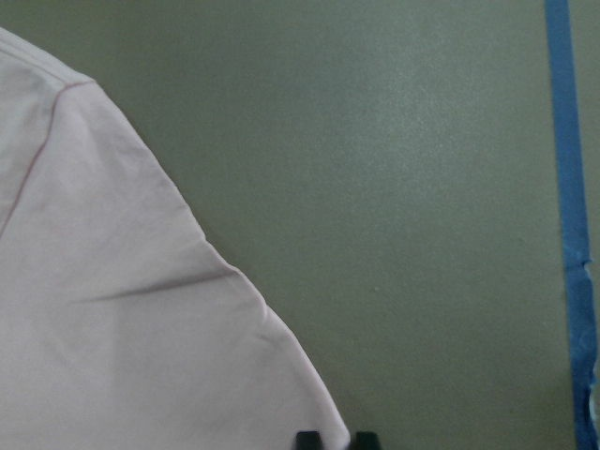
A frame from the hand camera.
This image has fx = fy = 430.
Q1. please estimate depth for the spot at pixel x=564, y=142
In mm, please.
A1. 176 millimetres.

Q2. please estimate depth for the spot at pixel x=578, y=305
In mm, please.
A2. 161 millimetres.

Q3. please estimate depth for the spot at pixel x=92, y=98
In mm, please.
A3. 193 millimetres.

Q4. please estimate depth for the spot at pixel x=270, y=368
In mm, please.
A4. 163 millimetres.

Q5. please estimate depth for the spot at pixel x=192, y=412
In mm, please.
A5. 161 millimetres.

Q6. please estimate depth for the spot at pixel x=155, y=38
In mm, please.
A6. 200 millimetres.

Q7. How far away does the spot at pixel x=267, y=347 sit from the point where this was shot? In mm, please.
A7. 165 millimetres.

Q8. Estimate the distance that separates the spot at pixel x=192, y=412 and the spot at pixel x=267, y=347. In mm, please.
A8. 36 millimetres.

